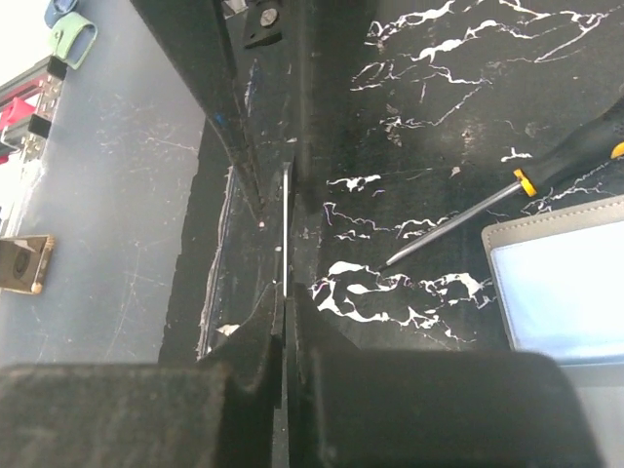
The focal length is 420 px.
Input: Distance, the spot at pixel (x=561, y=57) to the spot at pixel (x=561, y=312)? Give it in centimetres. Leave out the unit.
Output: 15.5
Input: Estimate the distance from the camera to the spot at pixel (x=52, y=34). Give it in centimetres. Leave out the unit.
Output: 68.2
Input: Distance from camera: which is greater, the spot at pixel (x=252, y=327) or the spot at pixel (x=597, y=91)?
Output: spot at pixel (x=597, y=91)
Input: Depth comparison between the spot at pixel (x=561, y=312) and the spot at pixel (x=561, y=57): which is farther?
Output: spot at pixel (x=561, y=57)
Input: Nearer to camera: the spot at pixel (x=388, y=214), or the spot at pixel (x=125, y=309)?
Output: spot at pixel (x=388, y=214)
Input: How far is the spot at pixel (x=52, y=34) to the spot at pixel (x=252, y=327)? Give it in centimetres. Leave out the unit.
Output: 80.0
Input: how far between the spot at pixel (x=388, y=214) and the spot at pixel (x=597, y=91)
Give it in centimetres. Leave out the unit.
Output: 13.5
